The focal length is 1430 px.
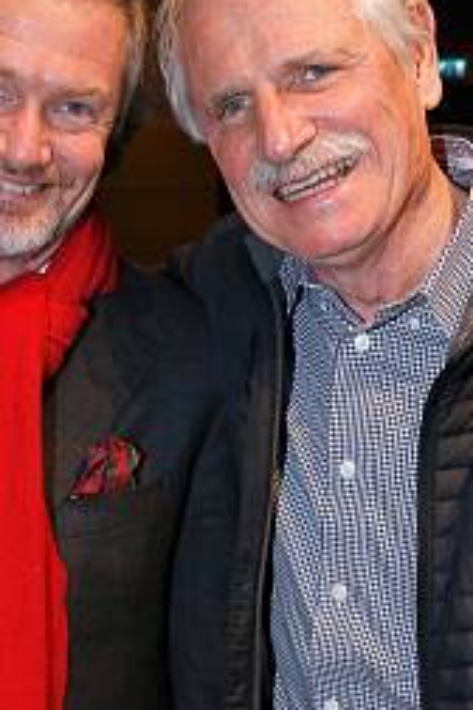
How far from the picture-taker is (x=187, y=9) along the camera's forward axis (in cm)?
127

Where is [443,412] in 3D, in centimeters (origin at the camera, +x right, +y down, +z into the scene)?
(16, 5, 113)

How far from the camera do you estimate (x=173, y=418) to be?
4.18 ft

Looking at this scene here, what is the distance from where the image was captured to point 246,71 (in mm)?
1213

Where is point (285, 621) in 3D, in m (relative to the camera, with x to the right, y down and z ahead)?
(0.04, 0.23, 1.23)

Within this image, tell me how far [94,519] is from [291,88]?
400 millimetres

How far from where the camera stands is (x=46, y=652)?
1201mm

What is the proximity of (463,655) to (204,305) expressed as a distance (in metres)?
0.43

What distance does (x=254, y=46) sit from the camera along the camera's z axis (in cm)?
121

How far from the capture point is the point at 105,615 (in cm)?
125

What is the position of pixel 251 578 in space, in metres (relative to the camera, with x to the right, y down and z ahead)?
(0.01, 0.19, 1.21)

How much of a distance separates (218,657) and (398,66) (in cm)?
53

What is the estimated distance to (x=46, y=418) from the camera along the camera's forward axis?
1.27m

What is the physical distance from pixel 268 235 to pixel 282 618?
1.08 ft

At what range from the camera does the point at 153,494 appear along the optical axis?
1.25 meters

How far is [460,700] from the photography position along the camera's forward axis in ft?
3.65

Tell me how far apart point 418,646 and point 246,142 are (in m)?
0.44

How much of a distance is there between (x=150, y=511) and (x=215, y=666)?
150 millimetres
